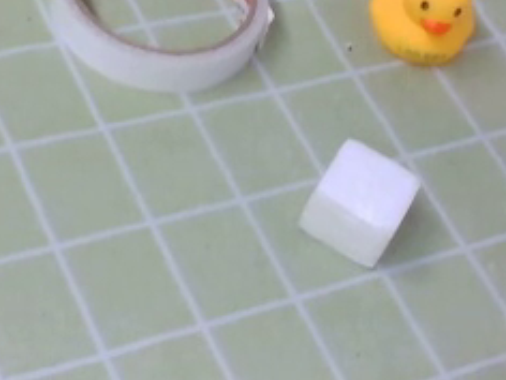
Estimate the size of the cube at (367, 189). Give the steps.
True size ≈ 4.1 cm
Opposite edges: (332, 248), (386, 158)
Size in the image = √((386 − 332)² + (248 − 158)²) = 105 px
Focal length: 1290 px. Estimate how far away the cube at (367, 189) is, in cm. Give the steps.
Depth = focal length × true size ÷ size in the image = 1290 × 4.1 ÷ 105 = 50.4 cm
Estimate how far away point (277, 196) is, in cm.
52.6
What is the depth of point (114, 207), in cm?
50.8
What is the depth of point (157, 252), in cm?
49.9
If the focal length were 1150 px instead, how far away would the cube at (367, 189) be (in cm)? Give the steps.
Depth = focal length × true size ÷ size in the image = 1150 × 4.1 ÷ 105 = 44.9 cm
